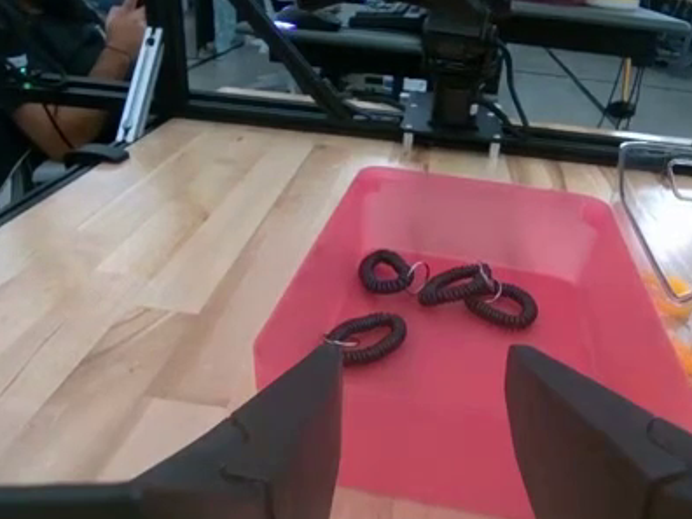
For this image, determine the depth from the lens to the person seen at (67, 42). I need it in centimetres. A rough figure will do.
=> 82 cm
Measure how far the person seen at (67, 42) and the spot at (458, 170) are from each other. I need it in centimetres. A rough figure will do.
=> 58 cm
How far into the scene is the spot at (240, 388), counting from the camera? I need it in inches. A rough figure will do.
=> 13 in
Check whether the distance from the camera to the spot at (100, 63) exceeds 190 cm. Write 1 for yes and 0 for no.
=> 0
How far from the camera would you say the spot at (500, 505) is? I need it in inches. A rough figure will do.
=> 10 in
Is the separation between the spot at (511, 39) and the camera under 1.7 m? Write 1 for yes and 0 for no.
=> 1
